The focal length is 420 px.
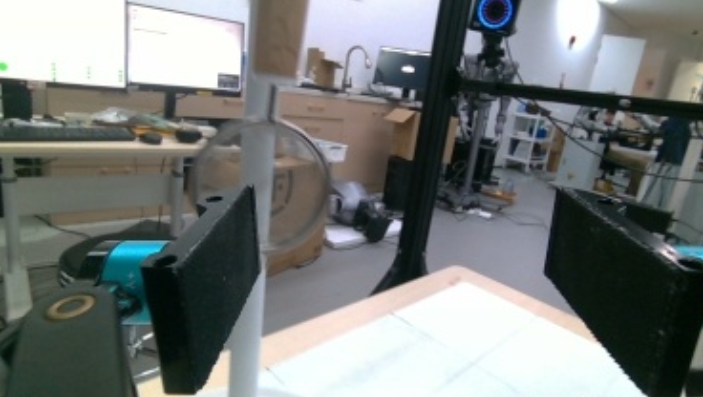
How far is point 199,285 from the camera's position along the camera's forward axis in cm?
7.4

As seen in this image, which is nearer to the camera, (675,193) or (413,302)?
(413,302)

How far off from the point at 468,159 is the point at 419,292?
305.9 cm

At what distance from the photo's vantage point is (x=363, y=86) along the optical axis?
3.66 metres

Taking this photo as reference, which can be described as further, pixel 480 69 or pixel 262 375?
pixel 480 69

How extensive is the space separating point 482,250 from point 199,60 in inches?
75.26

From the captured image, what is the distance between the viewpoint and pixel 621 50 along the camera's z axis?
5018mm

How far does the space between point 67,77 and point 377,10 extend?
276.1cm

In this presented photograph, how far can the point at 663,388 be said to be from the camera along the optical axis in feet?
0.22

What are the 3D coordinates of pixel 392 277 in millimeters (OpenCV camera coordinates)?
(148, 283, 1483)

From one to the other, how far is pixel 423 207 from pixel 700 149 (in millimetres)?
2331

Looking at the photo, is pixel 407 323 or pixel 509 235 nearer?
pixel 407 323

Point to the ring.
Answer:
(262, 186)

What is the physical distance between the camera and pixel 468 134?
3608 mm

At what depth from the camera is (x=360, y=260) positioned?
222.4 centimetres

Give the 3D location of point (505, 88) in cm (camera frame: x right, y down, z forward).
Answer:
(46.3, -33.0, 122.6)

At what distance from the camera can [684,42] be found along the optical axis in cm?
519.1

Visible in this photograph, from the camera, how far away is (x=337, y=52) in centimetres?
339.9
